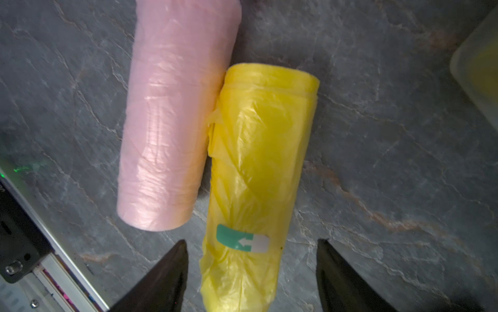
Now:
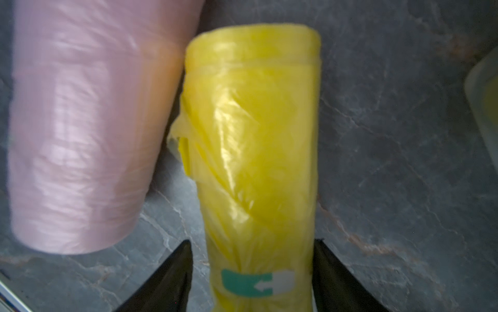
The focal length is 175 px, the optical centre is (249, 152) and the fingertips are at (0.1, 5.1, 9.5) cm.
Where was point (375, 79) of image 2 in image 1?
[371, 76]
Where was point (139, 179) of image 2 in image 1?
[196, 173]
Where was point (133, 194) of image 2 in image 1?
[193, 185]
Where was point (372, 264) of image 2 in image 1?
[400, 241]
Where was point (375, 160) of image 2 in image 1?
[384, 143]
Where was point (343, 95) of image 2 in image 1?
[346, 93]
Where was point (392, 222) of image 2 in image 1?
[411, 197]
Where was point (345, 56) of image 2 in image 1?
[342, 62]
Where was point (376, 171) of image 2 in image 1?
[387, 152]
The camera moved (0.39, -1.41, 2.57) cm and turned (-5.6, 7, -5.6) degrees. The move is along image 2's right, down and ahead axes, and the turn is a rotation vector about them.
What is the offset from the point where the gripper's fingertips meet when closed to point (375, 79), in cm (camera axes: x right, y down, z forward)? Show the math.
In image 1: (371, 76)
Lens distortion: small
With the camera's turn undone = (371, 76) rotated by (5.6, -7, 5.6) degrees = (353, 73)
Parallax in x = 353 - 375 = -22 px
Pixels from centre = 353 - 249 = 104 px
Depth = (focal length · move right - pixels from centre · move ahead) / parallax = (175 · 0.39 - 104 · 2.57) / (-22) = (68.25 - 267.28) / (-22) = -199.03 / (-22) = 9.0 cm
Right of the camera ≈ 6.5 cm
Down from the camera ≈ -3.5 cm
Offset = (right, down, depth) - fingertips = (6.5, -3.5, 9.0) - (0.1, 5.1, 9.5) = (6.4, -8.6, -0.5) cm
Would the fingertips close on that exact spot? no
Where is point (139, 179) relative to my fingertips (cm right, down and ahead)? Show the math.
In image 1: (196, 173)
Lens distortion: small
With the camera's turn undone = (196, 173) rotated by (5.6, -7, 5.6) degrees = (171, 150)
Parallax in x = 171 - 139 = 32 px
Pixels from centre = 171 - 249 = -78 px
Depth = (focal length · move right - pixels from centre · move ahead) / parallax = (175 · 0.39 - (-78) · 2.57) / 32 = (68.25 - (-200.46)) / 32 = 268.71 / 32 = 8.4 cm
Right of the camera = (x - centre x) · depth / focal length = (139 - 249) · 8.4 / 175 = -5.3 cm
Down from the camera = (y - centre y) · depth / focal length = (179 - 152) · 8.4 / 175 = 1.3 cm
Offset = (right, down, depth) - fingertips = (-5.3, 1.3, 8.4) - (0.1, 5.1, 9.5) = (-5.4, -3.8, -1.1) cm
Would the fingertips close on that exact spot? no
